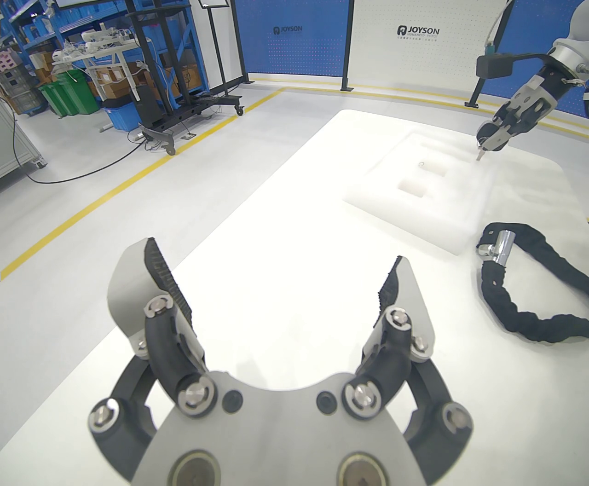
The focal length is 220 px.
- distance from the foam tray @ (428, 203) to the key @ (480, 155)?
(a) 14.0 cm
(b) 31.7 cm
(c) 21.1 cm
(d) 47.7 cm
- c
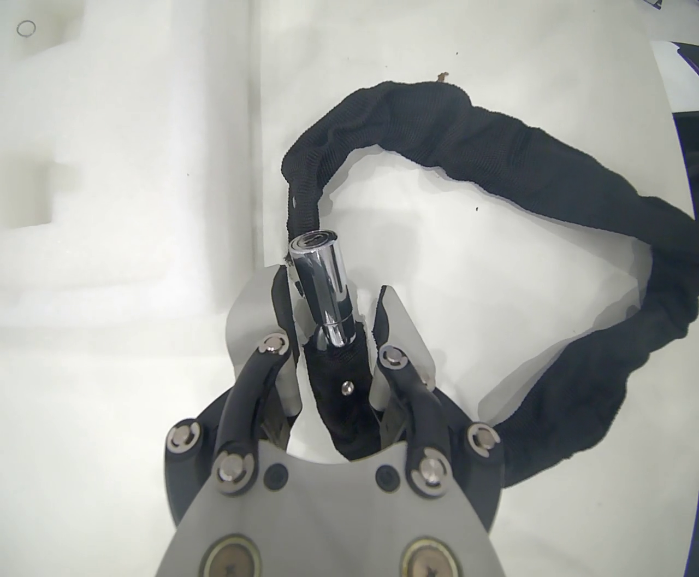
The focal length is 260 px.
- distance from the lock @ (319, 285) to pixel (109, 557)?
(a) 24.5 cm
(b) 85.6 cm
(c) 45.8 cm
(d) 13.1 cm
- a
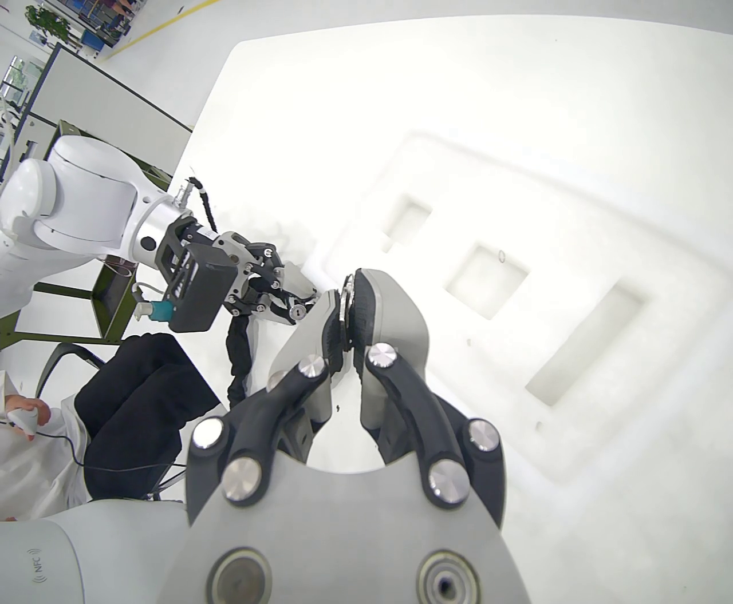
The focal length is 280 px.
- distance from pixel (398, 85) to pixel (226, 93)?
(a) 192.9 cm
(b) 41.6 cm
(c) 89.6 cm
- b
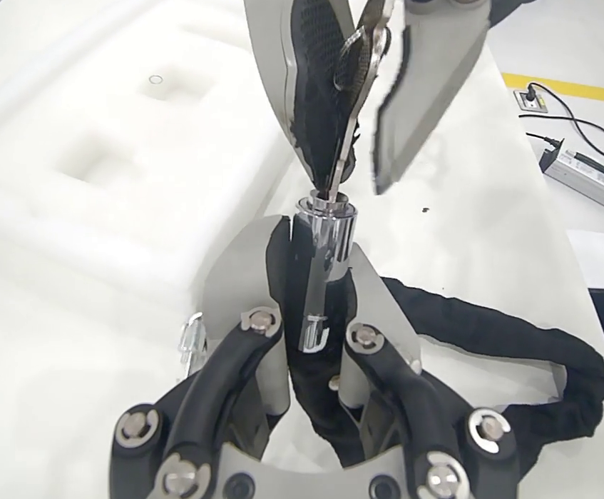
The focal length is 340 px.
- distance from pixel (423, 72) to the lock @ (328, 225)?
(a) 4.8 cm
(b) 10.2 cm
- a
